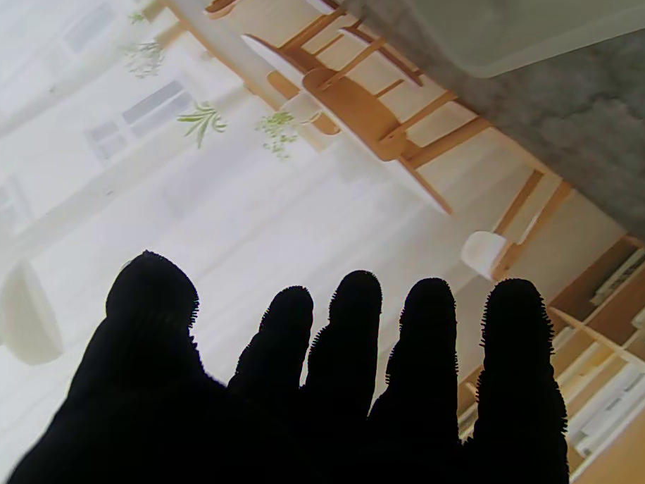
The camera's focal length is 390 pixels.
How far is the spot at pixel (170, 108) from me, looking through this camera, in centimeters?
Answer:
Around 53.9 centimeters.
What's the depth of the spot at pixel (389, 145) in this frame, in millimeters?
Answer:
Around 459 millimeters.
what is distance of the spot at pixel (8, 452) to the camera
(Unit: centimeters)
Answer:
Around 39.2 centimeters.
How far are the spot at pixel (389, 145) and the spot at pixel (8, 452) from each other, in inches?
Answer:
Around 21.0 inches.
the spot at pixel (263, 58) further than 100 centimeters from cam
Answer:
No.
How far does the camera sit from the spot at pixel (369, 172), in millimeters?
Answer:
Around 448 millimeters.
